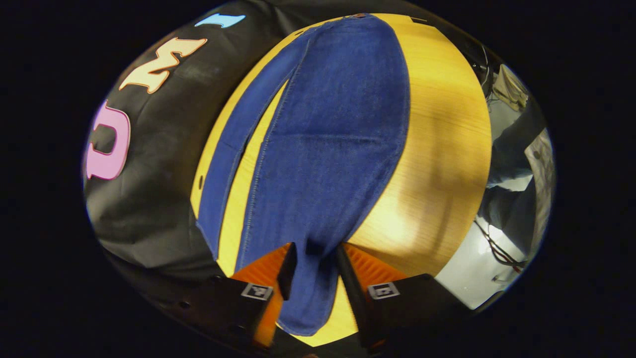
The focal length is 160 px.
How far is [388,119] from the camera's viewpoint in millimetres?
143

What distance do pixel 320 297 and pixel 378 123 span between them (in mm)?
237

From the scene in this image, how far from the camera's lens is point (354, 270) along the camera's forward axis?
9.2cm

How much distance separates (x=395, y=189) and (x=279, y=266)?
120mm

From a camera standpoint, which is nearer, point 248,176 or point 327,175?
point 327,175

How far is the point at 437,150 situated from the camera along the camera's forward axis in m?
0.112

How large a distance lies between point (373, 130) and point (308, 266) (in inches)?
7.43

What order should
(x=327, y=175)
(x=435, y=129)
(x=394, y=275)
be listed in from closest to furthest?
(x=394, y=275) → (x=435, y=129) → (x=327, y=175)

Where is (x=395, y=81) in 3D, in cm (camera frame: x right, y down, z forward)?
(9.6, -14.1, 14.0)

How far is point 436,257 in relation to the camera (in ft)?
0.311

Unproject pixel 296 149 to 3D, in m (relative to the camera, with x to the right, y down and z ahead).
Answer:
(-0.029, -0.050, 0.212)

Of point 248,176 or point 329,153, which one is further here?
point 248,176

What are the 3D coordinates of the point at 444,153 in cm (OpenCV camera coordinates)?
(11.4, -2.9, 10.7)

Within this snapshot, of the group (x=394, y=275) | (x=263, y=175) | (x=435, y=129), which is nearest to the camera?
(x=394, y=275)

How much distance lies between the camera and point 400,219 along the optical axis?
0.124 meters

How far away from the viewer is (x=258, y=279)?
7.7 centimetres

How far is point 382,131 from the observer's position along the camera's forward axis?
0.146 metres

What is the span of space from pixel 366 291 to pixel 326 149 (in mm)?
163

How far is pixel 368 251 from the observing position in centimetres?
13.3

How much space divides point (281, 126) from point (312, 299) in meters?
0.294

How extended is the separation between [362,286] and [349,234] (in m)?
0.078

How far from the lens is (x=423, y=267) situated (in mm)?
99
